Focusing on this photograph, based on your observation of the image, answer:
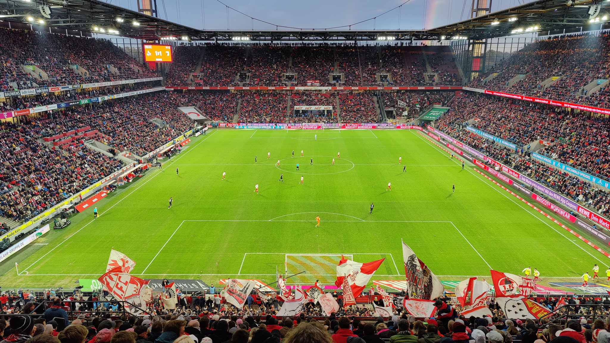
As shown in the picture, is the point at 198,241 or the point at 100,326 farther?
the point at 198,241

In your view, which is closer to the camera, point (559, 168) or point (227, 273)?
point (227, 273)

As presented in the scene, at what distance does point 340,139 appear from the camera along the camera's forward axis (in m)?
65.6

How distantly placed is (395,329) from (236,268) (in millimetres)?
17517

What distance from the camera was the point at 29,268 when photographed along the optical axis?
24.4 meters

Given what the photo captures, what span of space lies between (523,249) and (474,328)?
2146 cm

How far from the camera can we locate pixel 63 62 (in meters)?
54.6

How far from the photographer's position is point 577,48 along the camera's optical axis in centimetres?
5725

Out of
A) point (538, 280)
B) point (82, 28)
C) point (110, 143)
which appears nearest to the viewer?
point (538, 280)

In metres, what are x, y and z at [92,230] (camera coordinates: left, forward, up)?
(17.21, 29.86, -4.76)

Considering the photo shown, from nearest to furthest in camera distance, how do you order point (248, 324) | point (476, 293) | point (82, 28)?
point (248, 324) → point (476, 293) → point (82, 28)

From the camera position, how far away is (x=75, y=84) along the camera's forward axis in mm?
52031

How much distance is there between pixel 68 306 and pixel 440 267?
2082 centimetres

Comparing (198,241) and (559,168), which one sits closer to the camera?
(198,241)

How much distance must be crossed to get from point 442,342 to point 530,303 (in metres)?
7.82

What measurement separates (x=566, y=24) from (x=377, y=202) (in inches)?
1563

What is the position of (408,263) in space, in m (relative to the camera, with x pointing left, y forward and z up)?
(-3.92, 14.02, -3.49)

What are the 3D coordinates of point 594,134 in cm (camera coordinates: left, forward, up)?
(-3259, 4153, 418)

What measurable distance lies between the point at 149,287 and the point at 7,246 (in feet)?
48.6

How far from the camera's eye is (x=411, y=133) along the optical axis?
71.3 m

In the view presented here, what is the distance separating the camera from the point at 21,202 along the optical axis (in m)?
30.8

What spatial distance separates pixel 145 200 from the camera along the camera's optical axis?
36.5 meters

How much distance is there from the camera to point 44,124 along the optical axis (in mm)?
45188
